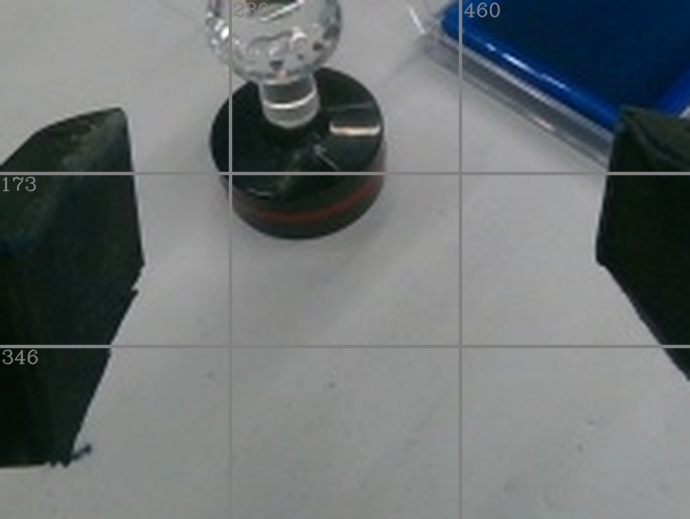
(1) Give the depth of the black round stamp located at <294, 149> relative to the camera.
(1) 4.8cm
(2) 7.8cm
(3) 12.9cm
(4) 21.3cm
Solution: (4) 21.3cm
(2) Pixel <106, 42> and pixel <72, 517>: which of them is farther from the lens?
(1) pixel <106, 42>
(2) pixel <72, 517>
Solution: (1) pixel <106, 42>
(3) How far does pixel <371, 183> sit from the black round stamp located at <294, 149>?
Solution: 2.6cm
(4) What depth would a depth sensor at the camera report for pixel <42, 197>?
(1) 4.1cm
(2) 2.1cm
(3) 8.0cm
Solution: (3) 8.0cm
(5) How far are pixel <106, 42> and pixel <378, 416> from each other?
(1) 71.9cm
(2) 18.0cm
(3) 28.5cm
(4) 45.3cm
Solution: (2) 18.0cm
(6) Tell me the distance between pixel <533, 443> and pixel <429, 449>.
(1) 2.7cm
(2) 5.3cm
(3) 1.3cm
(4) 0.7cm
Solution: (1) 2.7cm
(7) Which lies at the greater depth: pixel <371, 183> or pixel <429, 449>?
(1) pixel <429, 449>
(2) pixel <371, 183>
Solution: (2) pixel <371, 183>
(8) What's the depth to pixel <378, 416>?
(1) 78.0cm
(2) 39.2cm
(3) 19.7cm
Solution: (3) 19.7cm
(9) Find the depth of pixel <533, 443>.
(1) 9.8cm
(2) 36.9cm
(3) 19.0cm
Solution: (3) 19.0cm
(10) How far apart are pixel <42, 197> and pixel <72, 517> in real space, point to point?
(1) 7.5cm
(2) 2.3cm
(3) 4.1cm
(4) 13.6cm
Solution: (4) 13.6cm
